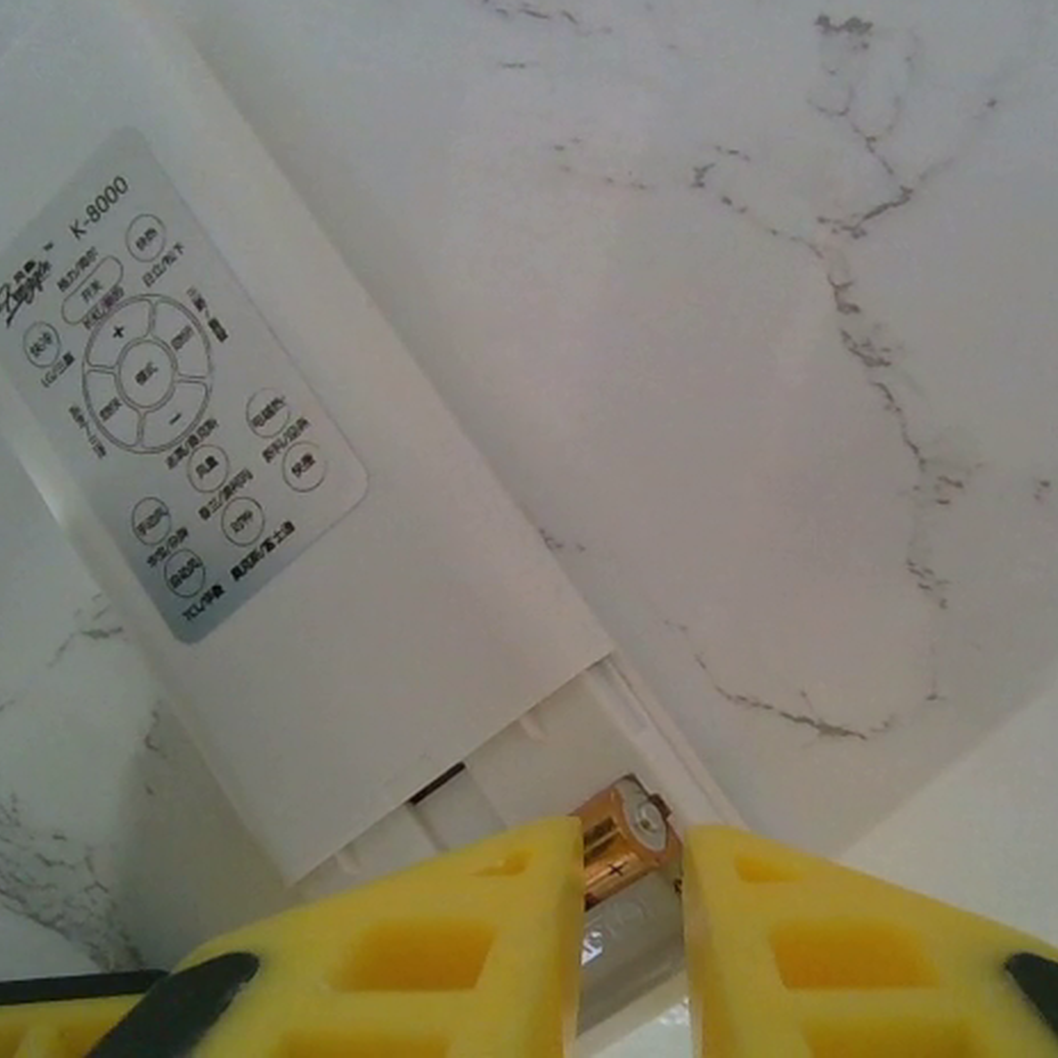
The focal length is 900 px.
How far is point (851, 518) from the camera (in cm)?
11.1
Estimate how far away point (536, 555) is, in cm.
10.6
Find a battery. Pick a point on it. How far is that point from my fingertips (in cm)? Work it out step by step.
Where the fingertips would meet: pixel (634, 864), depth: about 9.3 cm
Battery: pixel (632, 840), depth: about 10.3 cm
Ahead = object depth - fingertip depth = 10.3 - 9.3 = 1.0 cm
Right of the fingertips: about 0.0 cm
Down from the fingertips: about 0.1 cm
Straight-line distance = sqrt(ahead^2 + right^2 + down^2) = sqrt(1.0^2 + 0.0^2 + 0.1^2) = 1.0 cm
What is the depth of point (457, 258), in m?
0.124
